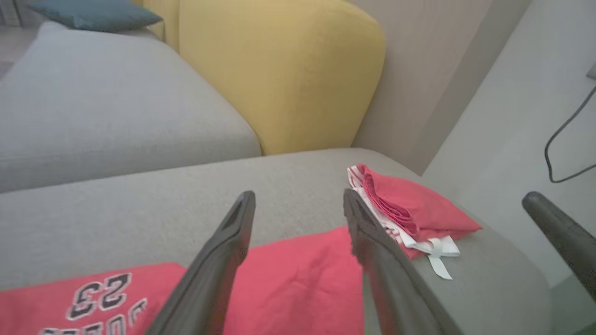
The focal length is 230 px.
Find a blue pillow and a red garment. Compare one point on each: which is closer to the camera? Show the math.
Blue pillow: at (100, 15), depth ≈ 105.7 cm
Red garment: at (415, 206), depth ≈ 34.7 cm
Comparison: 34.7 < 105.7
Answer: red garment
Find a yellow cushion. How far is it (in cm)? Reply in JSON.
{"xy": [288, 54], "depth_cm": 53.0}
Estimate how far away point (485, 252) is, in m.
0.38
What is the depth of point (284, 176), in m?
0.41
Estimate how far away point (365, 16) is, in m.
0.56
